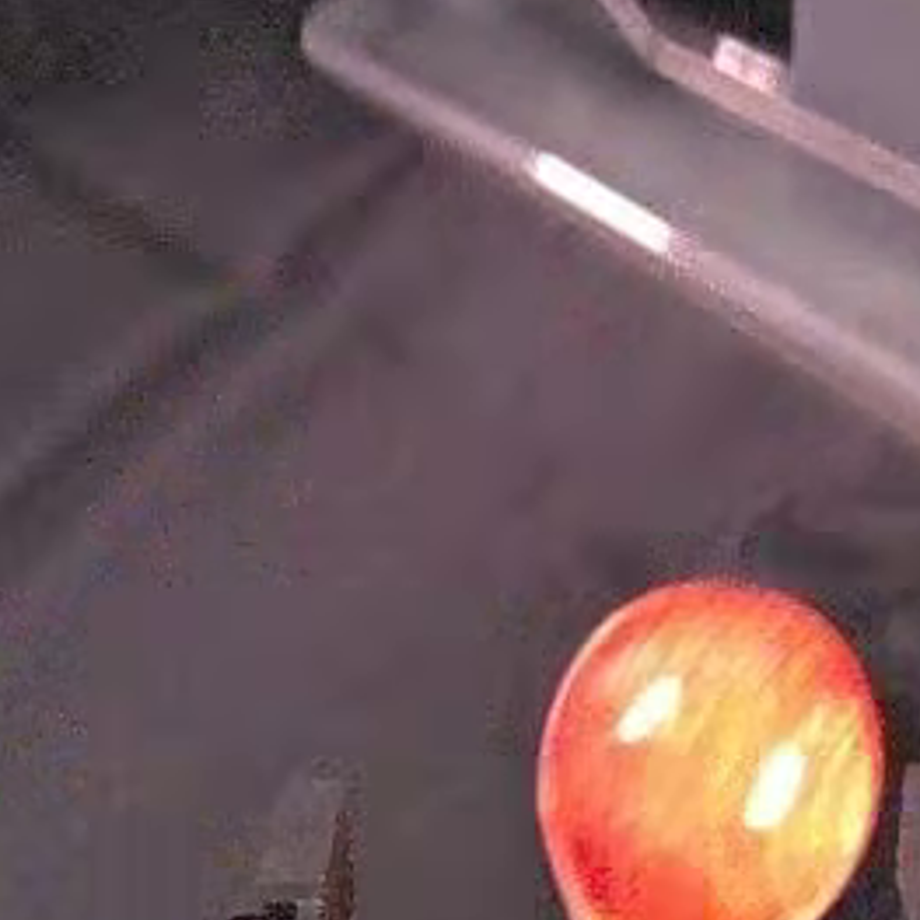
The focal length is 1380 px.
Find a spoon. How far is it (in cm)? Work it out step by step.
Position in the image: (711, 771)
Edge pixels: (547, 841), (865, 841)
Size in the image = 865 - 547 = 318 px
Actual size ≈ 5.8 cm
Distance from the camera = focal length · actual size / size in the image = 1380 · 5.8 / 318 = 25.2 cm
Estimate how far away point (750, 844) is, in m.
0.25
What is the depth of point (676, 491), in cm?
31.6
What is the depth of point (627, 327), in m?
0.34
